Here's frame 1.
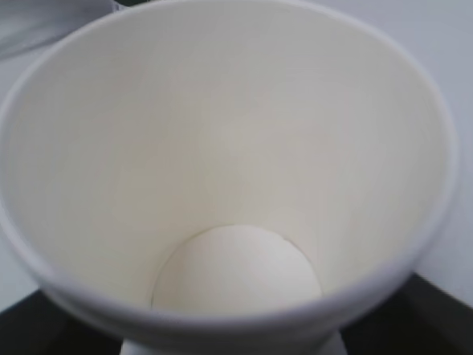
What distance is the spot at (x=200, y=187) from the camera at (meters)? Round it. Approximately 0.14 meters.
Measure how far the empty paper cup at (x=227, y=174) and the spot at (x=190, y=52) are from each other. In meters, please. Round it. 0.05 meters or so.
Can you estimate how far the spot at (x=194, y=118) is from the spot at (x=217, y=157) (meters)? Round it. ~0.02 meters
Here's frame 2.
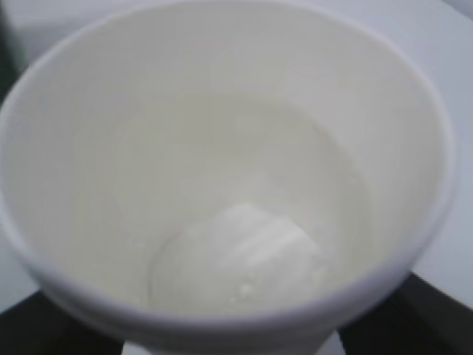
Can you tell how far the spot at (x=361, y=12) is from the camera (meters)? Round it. Around 0.33 meters.
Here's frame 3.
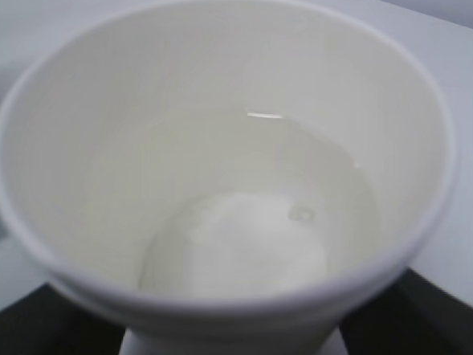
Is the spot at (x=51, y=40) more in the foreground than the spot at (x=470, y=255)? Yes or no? no
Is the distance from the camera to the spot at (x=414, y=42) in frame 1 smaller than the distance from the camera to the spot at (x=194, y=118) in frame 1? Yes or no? no
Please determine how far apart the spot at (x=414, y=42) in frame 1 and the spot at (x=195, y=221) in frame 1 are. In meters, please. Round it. Around 0.19 meters, point to point.
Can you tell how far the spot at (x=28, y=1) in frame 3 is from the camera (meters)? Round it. Somewhere near 0.36 meters.
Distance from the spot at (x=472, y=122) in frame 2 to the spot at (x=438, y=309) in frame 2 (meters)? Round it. Estimated: 0.22 meters.
